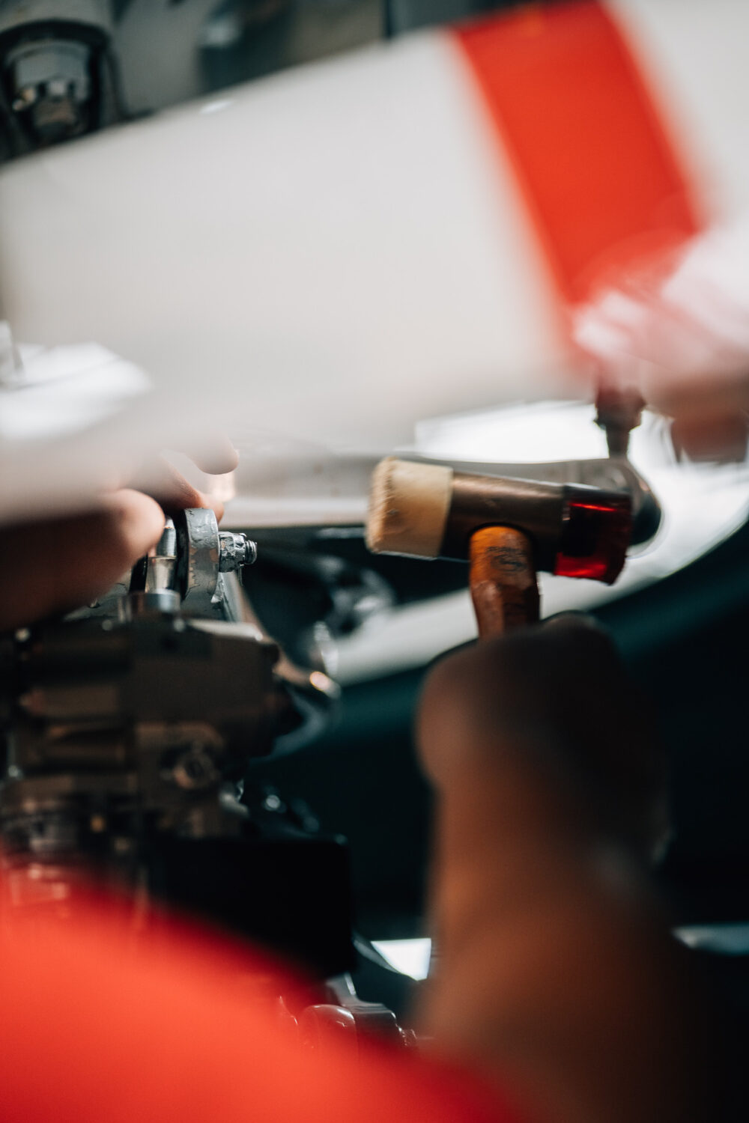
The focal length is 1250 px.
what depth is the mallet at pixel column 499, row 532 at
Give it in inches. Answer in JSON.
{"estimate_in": 18.8}

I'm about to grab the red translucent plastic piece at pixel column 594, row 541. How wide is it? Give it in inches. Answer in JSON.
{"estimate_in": 1.2}

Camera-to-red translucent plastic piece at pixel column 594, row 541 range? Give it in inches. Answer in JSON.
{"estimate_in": 19.0}

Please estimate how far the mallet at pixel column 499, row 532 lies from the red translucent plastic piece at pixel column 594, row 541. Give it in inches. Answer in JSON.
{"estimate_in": 1.5}

